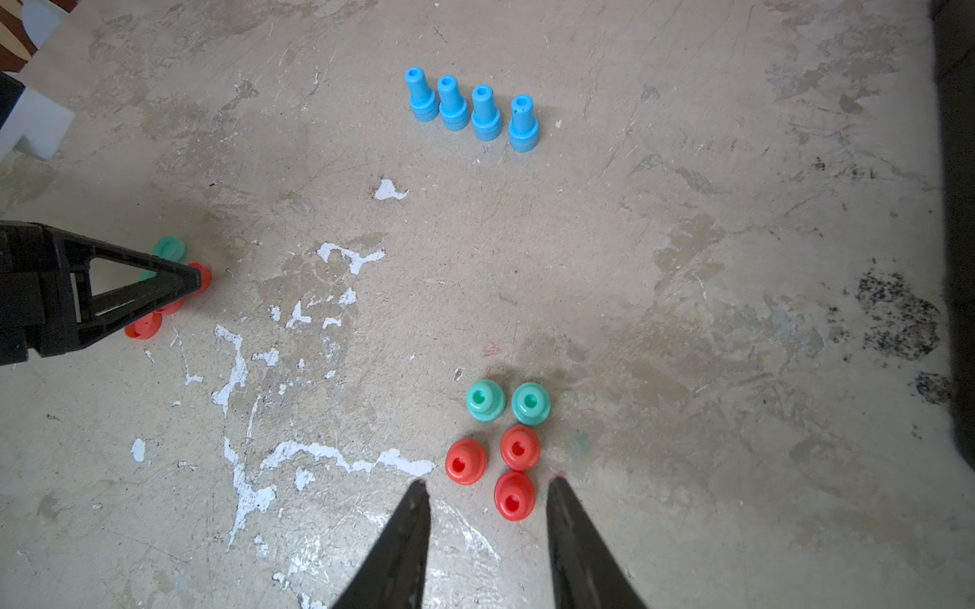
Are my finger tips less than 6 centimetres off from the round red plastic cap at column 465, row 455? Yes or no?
no
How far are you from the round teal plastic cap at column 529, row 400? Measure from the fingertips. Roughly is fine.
12 centimetres
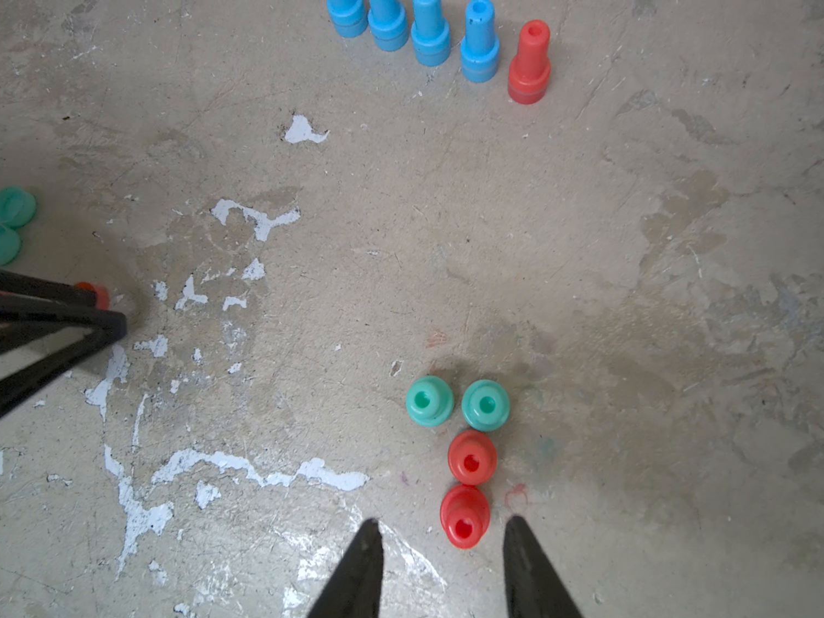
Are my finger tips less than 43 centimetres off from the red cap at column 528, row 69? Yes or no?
yes
